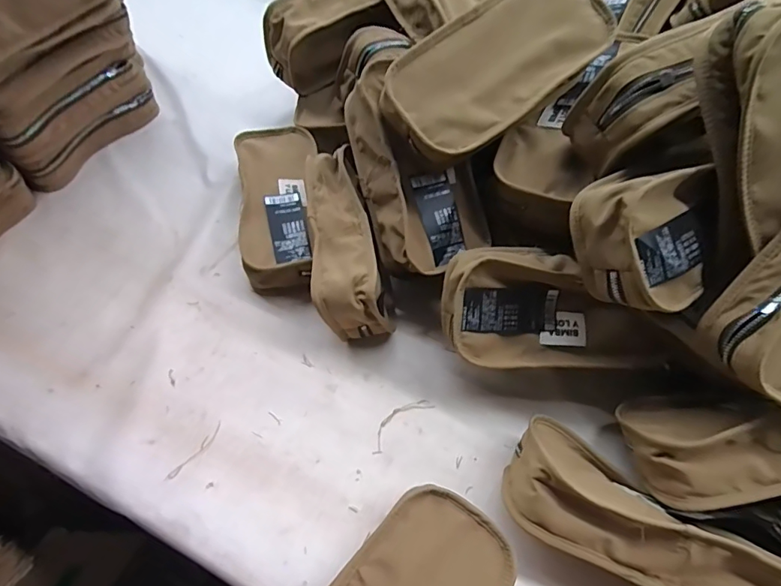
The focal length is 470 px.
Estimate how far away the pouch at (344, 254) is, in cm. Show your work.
Endpoints: (315, 154), (357, 340)
Actual size ≈ 18.3 cm
Apparent size = sqrt((357 - 315)^2 + (340 - 154)^2) = 191 px
Distance from the camera = focal length * actual size / apparent size = 470 * 18.3 / 191 = 45.0 cm
